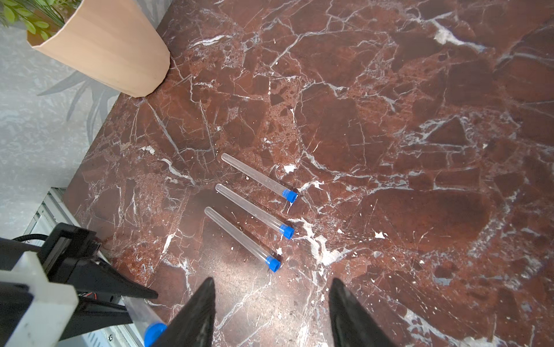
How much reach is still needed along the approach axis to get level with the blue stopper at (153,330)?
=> about 1.4 cm
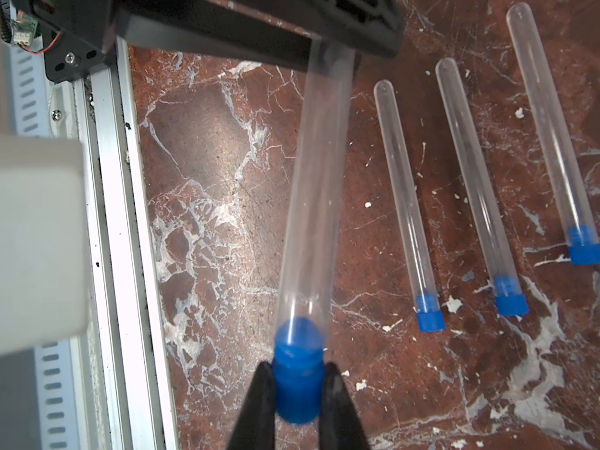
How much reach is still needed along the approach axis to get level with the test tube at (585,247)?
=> about 9.6 cm
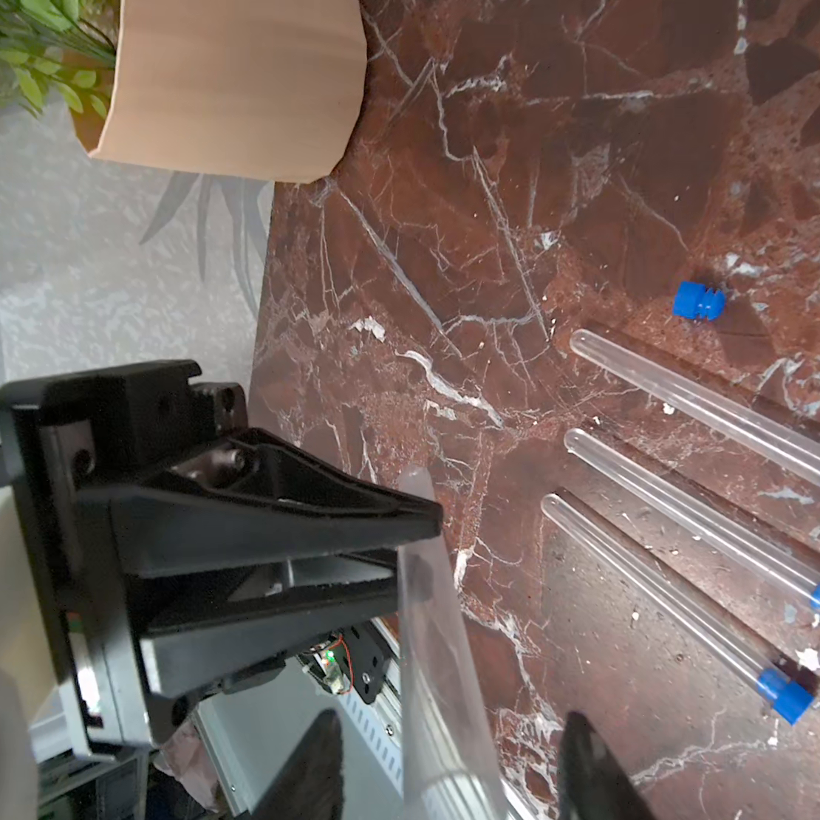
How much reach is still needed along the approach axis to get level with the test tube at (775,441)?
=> about 14.3 cm
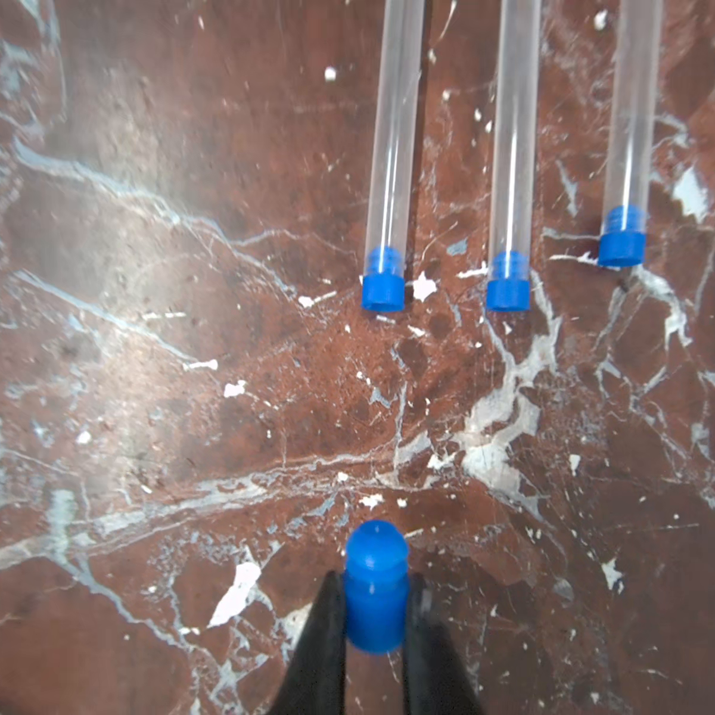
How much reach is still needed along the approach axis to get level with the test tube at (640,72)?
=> about 13.6 cm
